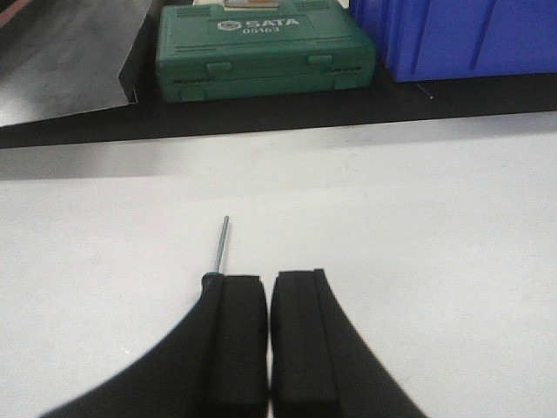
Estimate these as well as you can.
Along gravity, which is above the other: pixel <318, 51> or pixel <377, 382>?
pixel <377, 382>
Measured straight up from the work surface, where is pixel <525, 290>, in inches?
0.0 inches
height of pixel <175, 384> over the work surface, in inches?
11.5 inches
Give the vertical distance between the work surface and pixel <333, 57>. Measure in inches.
3.7 inches
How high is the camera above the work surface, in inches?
14.2 inches
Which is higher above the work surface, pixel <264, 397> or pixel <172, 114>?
pixel <264, 397>
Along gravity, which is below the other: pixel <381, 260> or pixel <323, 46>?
pixel <381, 260>
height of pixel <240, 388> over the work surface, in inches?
11.3 inches
